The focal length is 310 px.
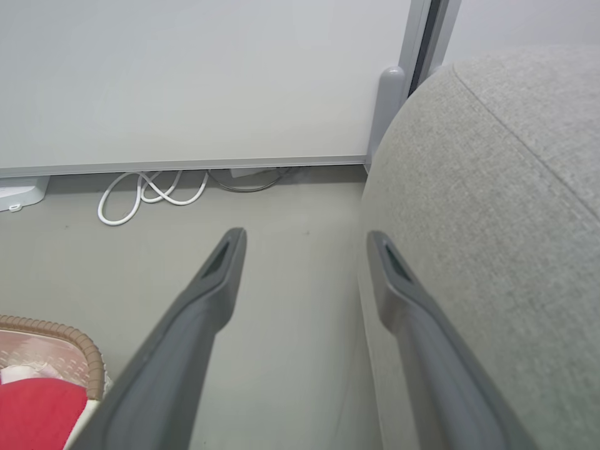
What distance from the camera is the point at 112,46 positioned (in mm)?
420

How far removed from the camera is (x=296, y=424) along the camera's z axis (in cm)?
34.4

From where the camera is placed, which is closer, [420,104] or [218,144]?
[420,104]

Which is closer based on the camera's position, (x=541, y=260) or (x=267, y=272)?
(x=541, y=260)

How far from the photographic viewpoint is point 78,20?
15.51 inches

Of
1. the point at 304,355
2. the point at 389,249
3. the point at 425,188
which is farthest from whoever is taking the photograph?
the point at 304,355

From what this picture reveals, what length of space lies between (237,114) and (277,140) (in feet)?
0.262

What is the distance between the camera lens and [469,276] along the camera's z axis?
13.5 cm

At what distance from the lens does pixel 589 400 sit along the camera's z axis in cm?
8.1

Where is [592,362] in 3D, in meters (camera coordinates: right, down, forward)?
(0.086, 0.041, 0.084)

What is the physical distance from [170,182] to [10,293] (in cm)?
31.3

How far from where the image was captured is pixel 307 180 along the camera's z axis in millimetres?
658

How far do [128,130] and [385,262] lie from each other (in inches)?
21.71

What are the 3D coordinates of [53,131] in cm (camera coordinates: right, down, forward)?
(-40.8, -15.4, 50.1)

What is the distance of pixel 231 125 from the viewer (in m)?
0.518

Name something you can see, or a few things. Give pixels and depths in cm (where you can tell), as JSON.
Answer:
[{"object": "small white box", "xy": [14, 192], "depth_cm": 57.5}, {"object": "seat", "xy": [535, 219], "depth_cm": 11.5}, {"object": "basket", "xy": [80, 340], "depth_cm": 24.9}, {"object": "coiled white cable", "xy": [149, 193]}, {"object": "clothing", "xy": [29, 412], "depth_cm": 25.7}]

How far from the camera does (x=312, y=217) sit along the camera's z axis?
1.901 ft

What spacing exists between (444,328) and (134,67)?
20.81 inches
